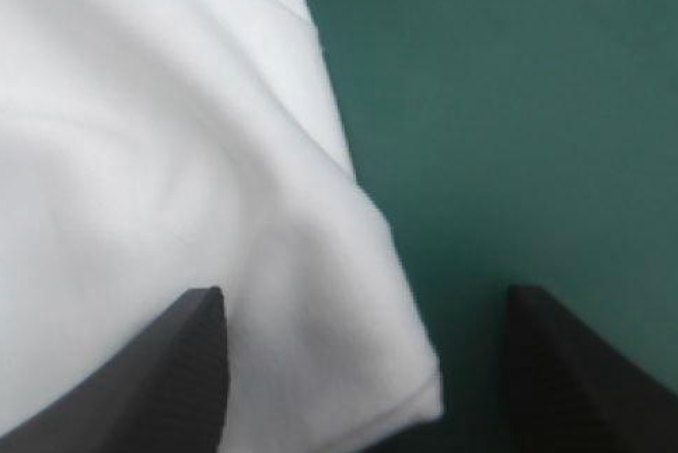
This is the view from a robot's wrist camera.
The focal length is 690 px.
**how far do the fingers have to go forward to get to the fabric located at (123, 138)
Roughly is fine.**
Roughly 1 in.

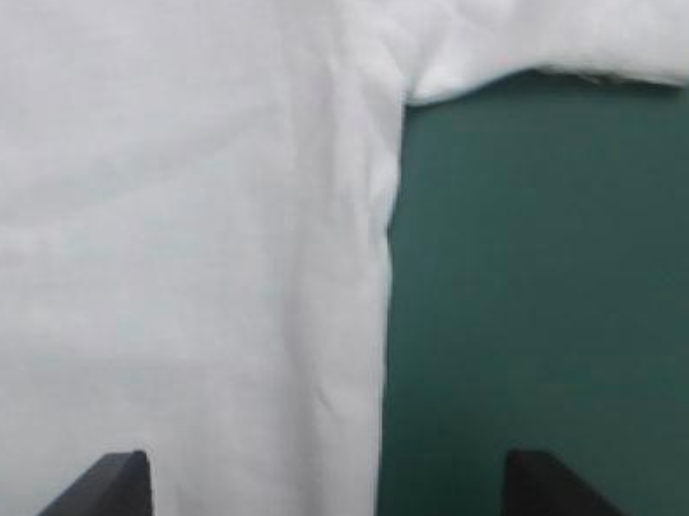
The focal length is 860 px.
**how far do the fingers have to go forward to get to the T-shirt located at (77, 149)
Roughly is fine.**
Roughly 3 in.

